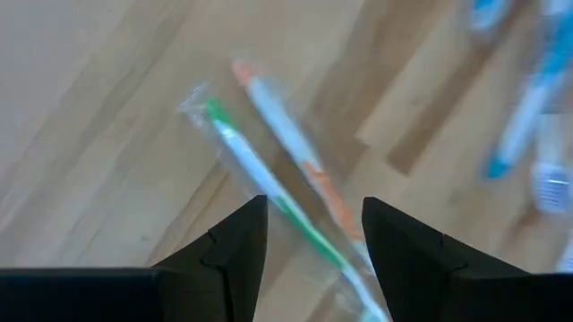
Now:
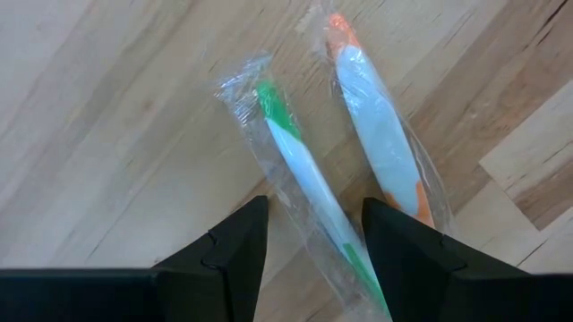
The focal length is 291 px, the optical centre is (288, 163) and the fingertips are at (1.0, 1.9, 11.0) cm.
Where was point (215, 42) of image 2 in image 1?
[174, 76]
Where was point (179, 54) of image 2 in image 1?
[152, 85]
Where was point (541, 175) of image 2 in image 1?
[399, 136]
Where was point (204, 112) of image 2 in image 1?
[171, 122]
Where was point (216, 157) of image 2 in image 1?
[183, 151]
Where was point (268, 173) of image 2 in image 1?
[220, 158]
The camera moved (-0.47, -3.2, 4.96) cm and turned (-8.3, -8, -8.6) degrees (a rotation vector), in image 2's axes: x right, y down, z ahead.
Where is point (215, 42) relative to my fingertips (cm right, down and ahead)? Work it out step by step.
Same point in image 1: (174, 76)
Lens distortion: small
Corrected for the turn = (174, 76) rotated by (8.3, 8, 8.6) degrees = (231, 19)
Shift in y = 19 − 42 = -23 px
Pixels from centre = 19 − 163 = -144 px
Depth = (focal length × move down − pixels from centre × move ahead) ÷ shift = (291 × (-3.2) − (-144) × 4.96) ÷ (-23) = (-931.2 − (-714.24)) ÷ (-23) = -216.96 ÷ (-23) = 9.4 cm
Right of the camera = (x − centre x) × depth ÷ focal length = (215 − 288) × 9.4 ÷ 291 = -2.4 cm
Down from the camera = (y − centre y) × depth ÷ focal length = (42 − 163) × 9.4 ÷ 291 = -3.9 cm
Offset = (right, down, depth) − fingertips = (-2.4, -3.9, 9.4) − (1.0, 1.9, 11.0) = (-3.4, -5.8, -1.6) cm
Between the fingers? no
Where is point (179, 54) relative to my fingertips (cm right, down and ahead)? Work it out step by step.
Same point in image 1: (152, 85)
Lens distortion: small
Corrected for the turn = (152, 85) rotated by (8.3, 8, 8.6) degrees = (209, 26)
Shift in x = 209 − 179 = 30 px
Pixels from centre = 209 − 288 = -79 px
Depth = (focal length × move right − pixels from centre × move ahead) ÷ shift = (291 × (-0.47) − (-79) × 4.96) ÷ 30 = (-136.77 − (-391.84)) ÷ 30 = 255.07 ÷ 30 = 8.5 cm
Right of the camera = (x − centre x) × depth ÷ focal length = (179 − 288) × 8.5 ÷ 291 = -3.2 cm
Down from the camera = (y − centre y) × depth ÷ focal length = (54 − 163) × 8.5 ÷ 291 = -3.2 cm
Offset = (right, down, depth) − fingertips = (-3.2, -3.2, 8.5) − (1.0, 1.9, 11.0) = (-4.2, -5.1, -2.5) cm
Between the fingers? no
